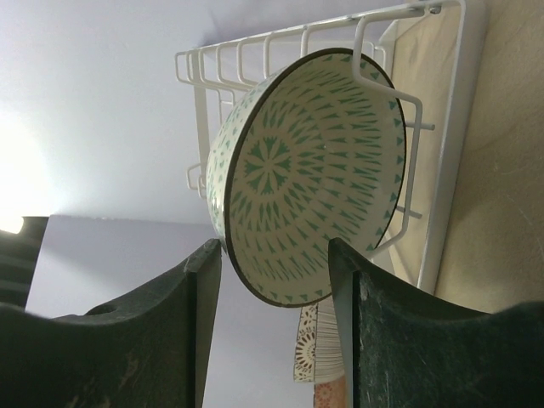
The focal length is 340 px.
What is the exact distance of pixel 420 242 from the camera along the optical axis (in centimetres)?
19.5

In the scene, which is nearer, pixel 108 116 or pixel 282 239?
pixel 282 239

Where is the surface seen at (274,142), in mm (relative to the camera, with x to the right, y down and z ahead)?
(-1, -35, 176)

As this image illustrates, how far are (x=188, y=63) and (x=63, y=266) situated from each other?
909mm

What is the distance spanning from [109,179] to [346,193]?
681mm

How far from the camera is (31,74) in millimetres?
419

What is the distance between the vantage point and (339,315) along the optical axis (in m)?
0.124

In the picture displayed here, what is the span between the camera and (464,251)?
0.136 m

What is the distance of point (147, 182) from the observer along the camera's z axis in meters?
0.728

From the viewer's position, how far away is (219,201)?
4.96 inches

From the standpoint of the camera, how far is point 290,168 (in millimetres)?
186

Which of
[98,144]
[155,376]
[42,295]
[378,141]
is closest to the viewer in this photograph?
[155,376]

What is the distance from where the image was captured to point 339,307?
0.124 m

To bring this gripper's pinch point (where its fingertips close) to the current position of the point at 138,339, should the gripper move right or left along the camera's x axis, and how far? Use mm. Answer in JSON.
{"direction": "left", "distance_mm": 24}

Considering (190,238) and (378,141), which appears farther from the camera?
(190,238)

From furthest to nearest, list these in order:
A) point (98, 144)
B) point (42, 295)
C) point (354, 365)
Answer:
point (42, 295)
point (98, 144)
point (354, 365)

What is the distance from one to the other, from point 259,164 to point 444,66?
0.348ft

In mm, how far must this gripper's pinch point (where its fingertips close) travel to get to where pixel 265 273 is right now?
24

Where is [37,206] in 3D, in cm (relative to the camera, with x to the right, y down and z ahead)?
(-70.3, -0.7, 96.6)

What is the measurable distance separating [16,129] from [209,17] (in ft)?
1.440

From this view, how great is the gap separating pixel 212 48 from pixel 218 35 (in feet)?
0.054

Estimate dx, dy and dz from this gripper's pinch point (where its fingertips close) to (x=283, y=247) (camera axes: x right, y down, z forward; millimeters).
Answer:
(4, 5, 31)

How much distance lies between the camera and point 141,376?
6.3 cm

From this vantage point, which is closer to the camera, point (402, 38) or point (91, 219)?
point (402, 38)

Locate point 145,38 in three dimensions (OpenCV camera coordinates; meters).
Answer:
(-0.140, -0.180, 0.351)

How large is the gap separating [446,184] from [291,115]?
8.1 centimetres

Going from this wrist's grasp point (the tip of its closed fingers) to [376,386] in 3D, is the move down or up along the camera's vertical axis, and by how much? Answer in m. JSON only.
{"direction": "down", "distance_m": 0.027}
